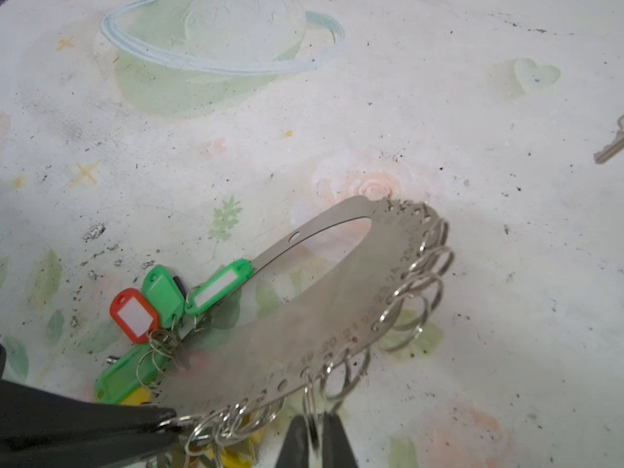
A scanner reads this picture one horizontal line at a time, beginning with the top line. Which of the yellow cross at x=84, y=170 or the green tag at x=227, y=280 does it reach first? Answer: The yellow cross.
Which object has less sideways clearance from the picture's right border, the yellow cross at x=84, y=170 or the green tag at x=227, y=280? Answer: The green tag.
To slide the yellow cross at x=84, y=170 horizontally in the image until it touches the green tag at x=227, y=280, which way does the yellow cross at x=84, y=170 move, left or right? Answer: Right.
